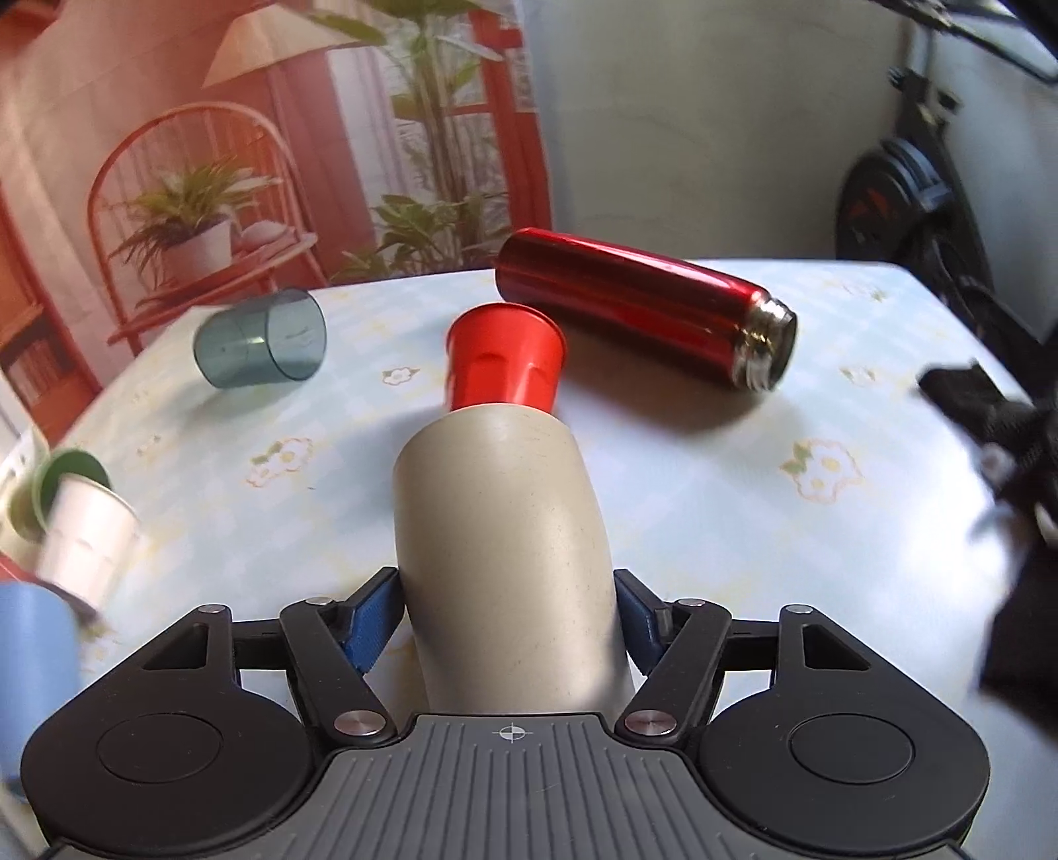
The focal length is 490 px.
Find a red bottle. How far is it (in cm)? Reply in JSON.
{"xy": [634, 301], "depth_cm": 26.4}
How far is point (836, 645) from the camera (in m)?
0.07
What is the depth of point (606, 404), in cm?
26.7
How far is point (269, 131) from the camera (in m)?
0.63
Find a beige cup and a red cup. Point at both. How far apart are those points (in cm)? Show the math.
Beige cup: pixel (505, 529), depth ~ 11.5 cm
Red cup: pixel (505, 360), depth ~ 22.2 cm
Gap in the image plane ~ 6.2 cm
Depth gap = 22.2 - 11.5 = 10.7 cm
Total distance = sqrt(gap in the image plane**2 + depth gap**2) = sqrt(6.2**2 + 10.7**2) = 12.4 cm
